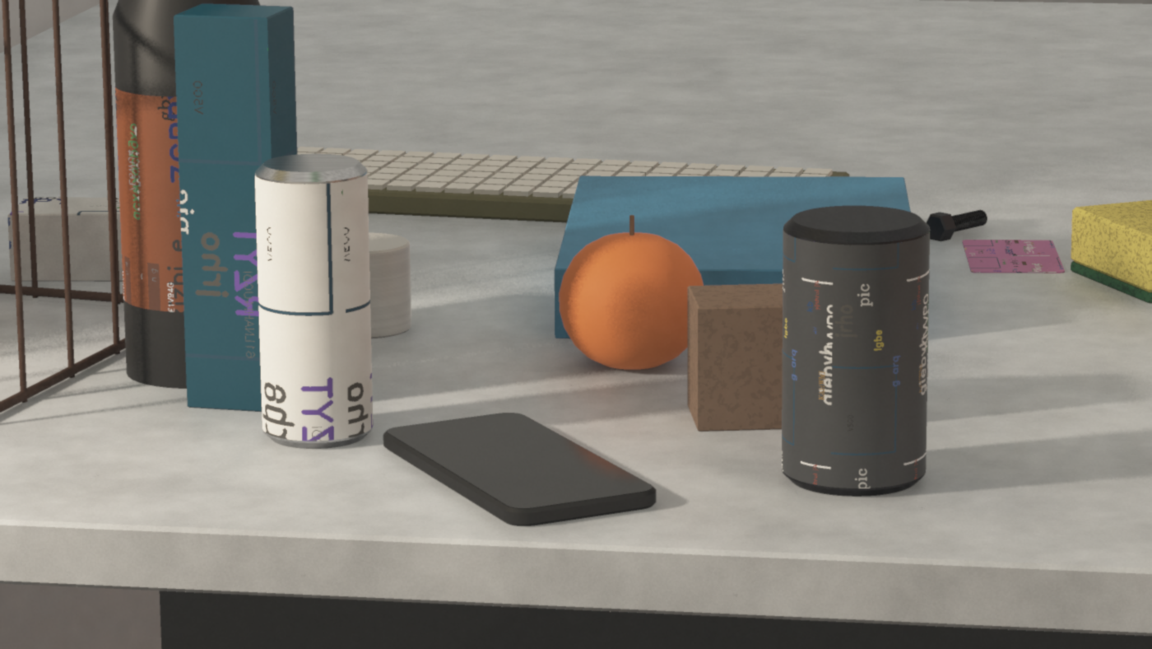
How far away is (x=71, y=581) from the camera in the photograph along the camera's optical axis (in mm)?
1548

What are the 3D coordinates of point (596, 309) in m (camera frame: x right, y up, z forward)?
(0.011, 0.008, 1.765)

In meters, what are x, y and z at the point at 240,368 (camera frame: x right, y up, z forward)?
(-0.166, -0.022, 1.719)

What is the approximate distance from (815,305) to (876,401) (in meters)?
0.05

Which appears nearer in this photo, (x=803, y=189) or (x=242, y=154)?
(x=242, y=154)

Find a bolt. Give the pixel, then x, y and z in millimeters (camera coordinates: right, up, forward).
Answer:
(954, 223), at (227, 61, 2091)

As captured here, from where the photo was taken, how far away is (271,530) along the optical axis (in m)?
1.53

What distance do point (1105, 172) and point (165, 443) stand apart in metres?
0.84

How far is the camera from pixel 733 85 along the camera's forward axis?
2.63 metres

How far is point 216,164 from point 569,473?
253mm

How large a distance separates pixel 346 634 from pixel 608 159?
1830mm

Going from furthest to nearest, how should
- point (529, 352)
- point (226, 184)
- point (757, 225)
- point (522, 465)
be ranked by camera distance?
1. point (757, 225)
2. point (529, 352)
3. point (226, 184)
4. point (522, 465)

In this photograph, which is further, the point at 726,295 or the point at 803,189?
the point at 803,189

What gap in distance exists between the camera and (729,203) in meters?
2.02

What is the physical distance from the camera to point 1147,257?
1926 millimetres

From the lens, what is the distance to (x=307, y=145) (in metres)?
2.41

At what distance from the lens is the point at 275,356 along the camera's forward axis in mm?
1648

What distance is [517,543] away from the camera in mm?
1510

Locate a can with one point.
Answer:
[855, 349]
